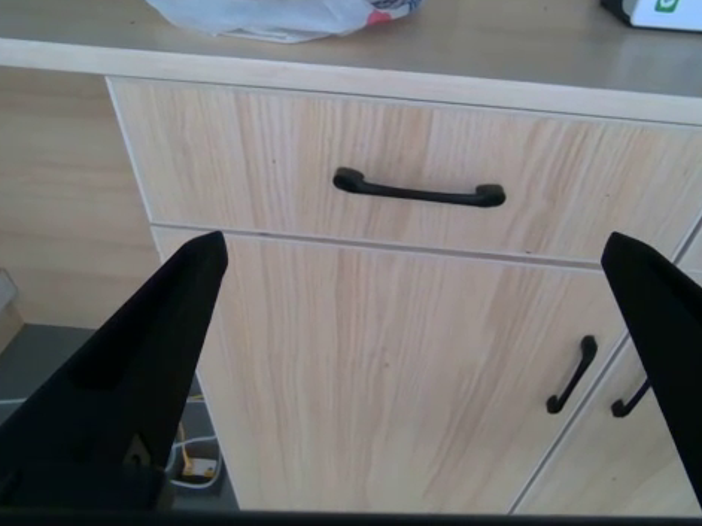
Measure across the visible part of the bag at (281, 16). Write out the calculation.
Real size ≈ 16.6 cm
Endpoints: (164, 16), (401, 16)
Size in pixels = 401 − 164 = 237 px
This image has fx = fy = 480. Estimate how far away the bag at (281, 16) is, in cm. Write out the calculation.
Distance from the camera = focal length × real size ÷ size in pixels = 480 × 16.6 ÷ 237 = 33.6 cm
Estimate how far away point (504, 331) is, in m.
0.49
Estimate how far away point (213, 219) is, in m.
0.41
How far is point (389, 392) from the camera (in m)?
0.59
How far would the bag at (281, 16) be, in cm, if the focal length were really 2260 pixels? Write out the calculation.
Distance from the camera = focal length × real size ÷ size in pixels = 2260 × 16.6 ÷ 237 = 158.3 cm
